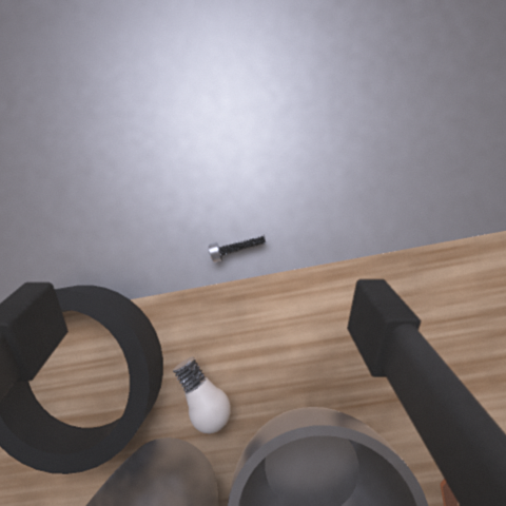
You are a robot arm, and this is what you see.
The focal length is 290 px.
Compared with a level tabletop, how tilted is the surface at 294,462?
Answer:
0 degrees
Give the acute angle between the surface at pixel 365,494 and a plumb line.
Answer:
41 degrees
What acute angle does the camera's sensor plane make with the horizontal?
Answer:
1 degree
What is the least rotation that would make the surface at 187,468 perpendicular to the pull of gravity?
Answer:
82 degrees
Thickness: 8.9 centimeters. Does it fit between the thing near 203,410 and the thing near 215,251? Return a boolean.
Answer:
False
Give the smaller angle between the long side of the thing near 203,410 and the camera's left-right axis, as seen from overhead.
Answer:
59 degrees
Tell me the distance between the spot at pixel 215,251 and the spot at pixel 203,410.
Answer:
8.3 centimeters
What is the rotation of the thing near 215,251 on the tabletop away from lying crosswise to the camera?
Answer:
15 degrees
